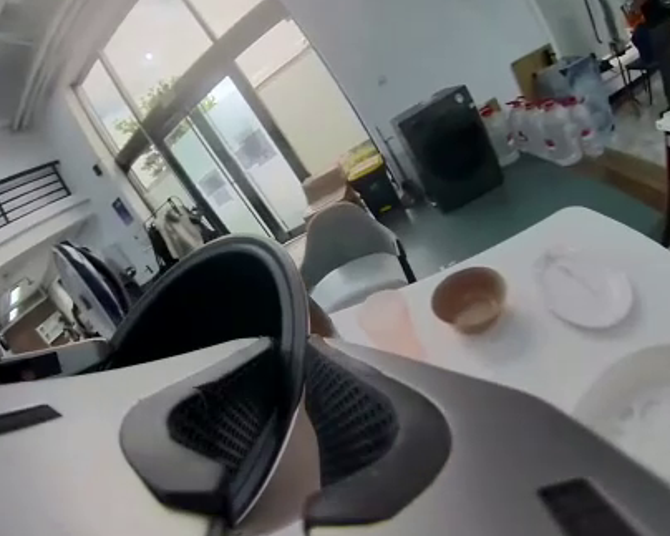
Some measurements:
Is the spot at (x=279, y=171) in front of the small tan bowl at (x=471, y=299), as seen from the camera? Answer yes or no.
No
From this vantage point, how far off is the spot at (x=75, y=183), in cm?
Roughly 319.9cm
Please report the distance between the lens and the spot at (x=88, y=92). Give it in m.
Roughly 2.529m
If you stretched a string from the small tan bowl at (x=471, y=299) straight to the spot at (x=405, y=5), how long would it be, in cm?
Roughly 318.6cm
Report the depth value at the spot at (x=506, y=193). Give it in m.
Roughly 1.949m
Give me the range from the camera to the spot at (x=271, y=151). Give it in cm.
Roughly 319.4cm
